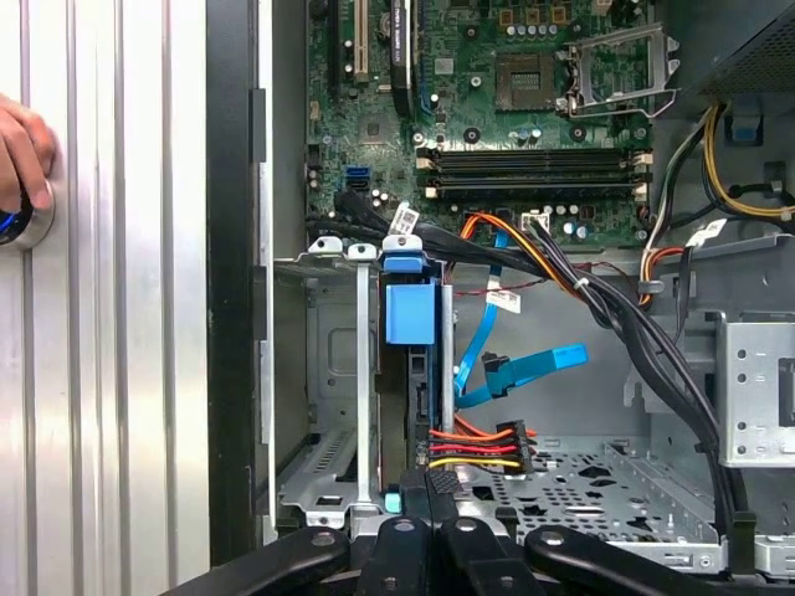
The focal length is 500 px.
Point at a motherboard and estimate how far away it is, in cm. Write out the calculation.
Pixel: (440, 112)
Opposite edges: (308, 125), (650, 125)
Size in pixels = 650 - 308 = 342 px
True size ≈ 24.4 cm
Distance from the camera = focal length · true size / size in pixels = 500 · 24.4 / 342 = 35.7 cm
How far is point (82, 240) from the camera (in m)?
0.393
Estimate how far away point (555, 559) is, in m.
0.101
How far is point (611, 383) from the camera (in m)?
0.366
